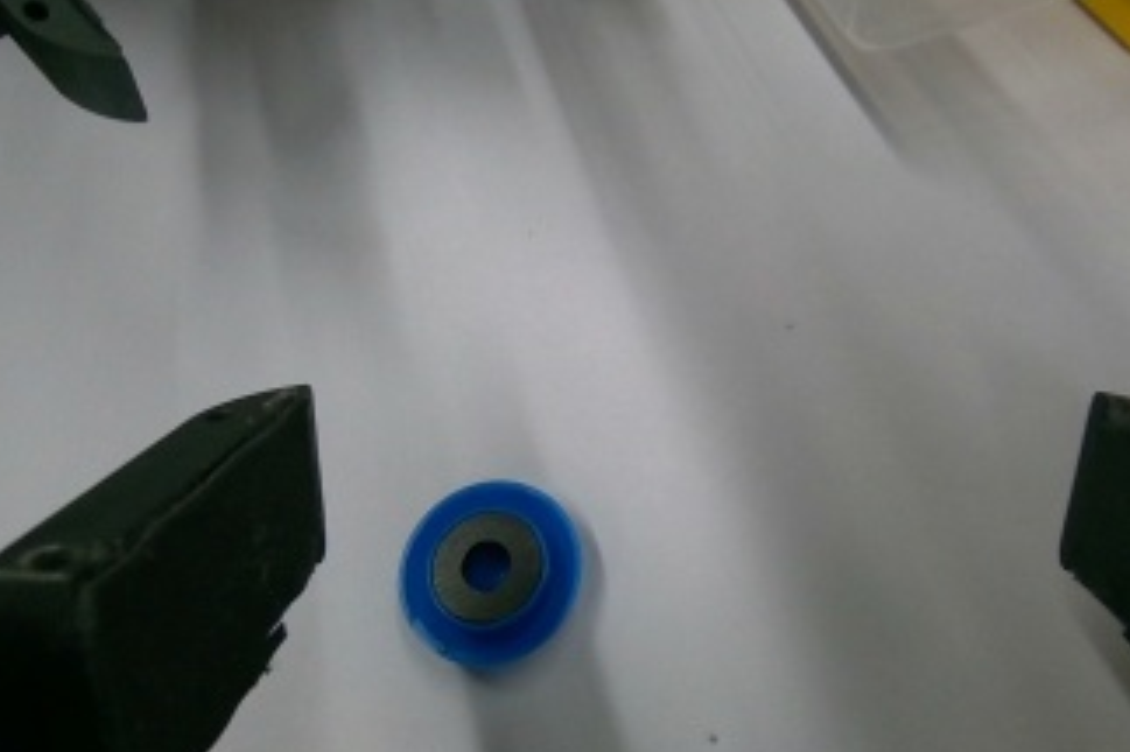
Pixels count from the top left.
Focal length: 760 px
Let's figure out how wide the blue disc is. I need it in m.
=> 0.028 metres
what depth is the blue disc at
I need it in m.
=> 0.120 metres
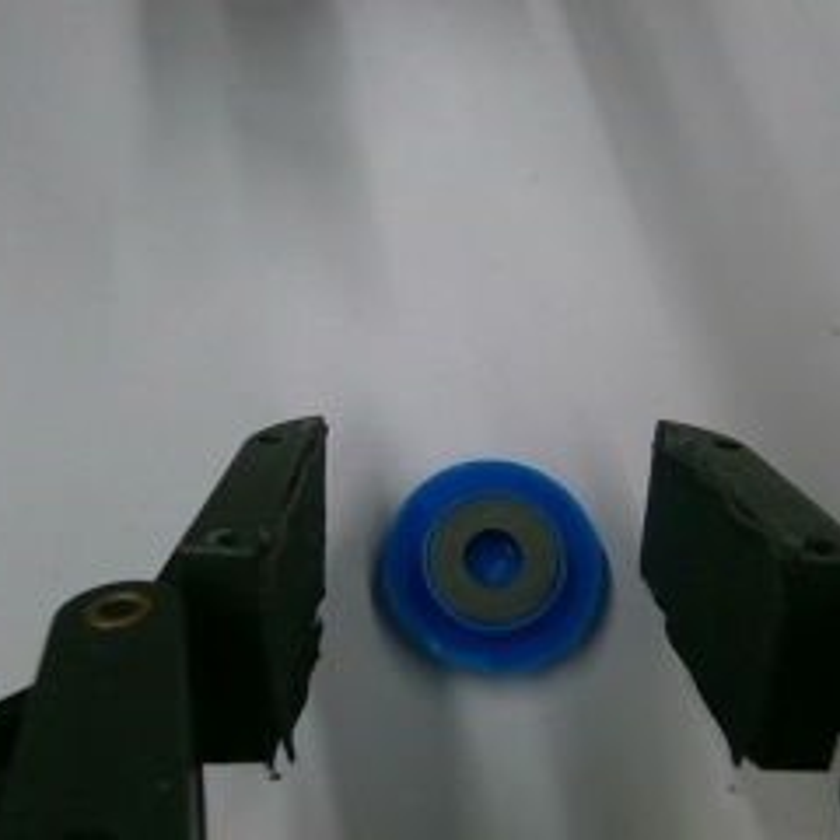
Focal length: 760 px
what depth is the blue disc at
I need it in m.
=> 0.103 metres
